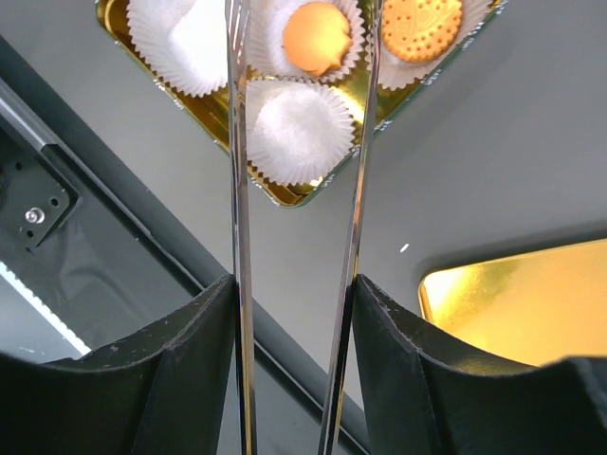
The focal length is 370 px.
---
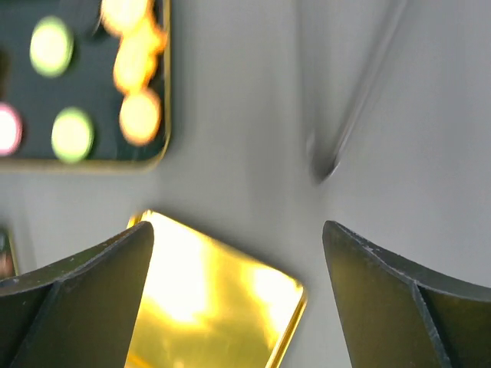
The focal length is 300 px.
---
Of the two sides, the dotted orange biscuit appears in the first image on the right.
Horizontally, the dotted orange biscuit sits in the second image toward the left.
